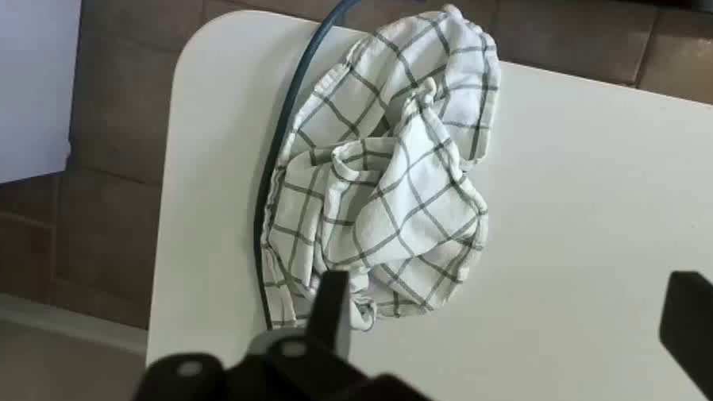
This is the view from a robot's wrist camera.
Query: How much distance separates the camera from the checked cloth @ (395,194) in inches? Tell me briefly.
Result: Looks like 19.1 inches.
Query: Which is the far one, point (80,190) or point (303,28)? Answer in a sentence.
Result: It's point (80,190).
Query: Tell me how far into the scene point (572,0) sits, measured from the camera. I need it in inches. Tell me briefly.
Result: 49.4 inches, roughly.
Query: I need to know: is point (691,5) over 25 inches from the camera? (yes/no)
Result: yes
